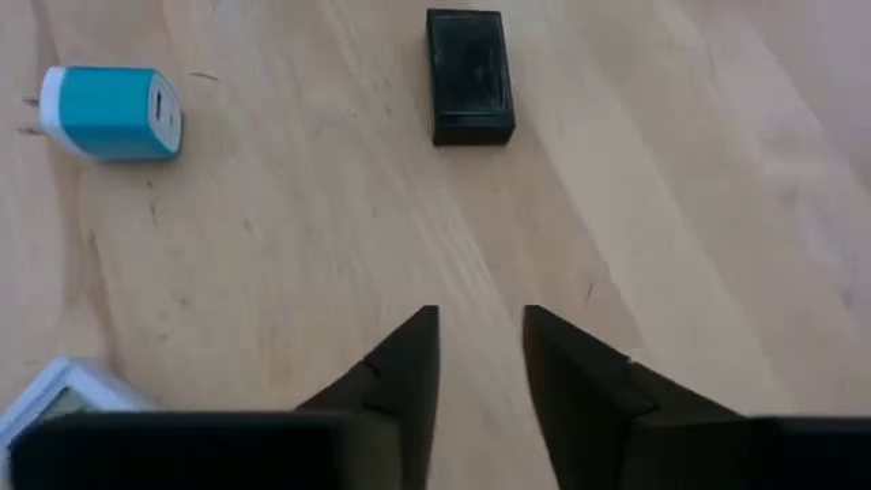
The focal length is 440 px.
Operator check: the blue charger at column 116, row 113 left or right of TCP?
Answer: left
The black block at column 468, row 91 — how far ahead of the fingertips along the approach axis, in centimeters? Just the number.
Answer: 10.1
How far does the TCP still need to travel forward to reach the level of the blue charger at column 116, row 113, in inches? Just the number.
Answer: 2.6
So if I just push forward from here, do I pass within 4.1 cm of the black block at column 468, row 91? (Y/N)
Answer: N
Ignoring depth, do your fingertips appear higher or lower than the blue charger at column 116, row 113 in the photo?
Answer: lower
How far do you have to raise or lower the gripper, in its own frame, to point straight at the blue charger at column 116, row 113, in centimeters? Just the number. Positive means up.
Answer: 4.6
